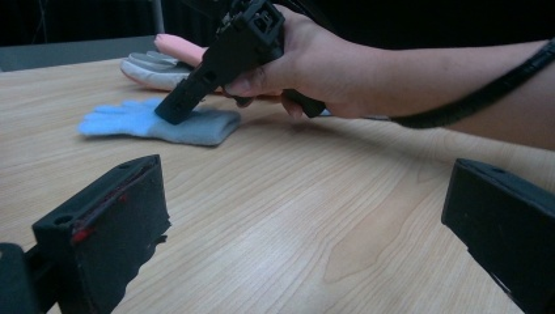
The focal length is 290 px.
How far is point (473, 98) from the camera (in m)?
0.197
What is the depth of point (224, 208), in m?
0.187
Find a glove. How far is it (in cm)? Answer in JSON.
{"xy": [157, 122], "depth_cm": 25.8}
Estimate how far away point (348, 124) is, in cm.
30.9
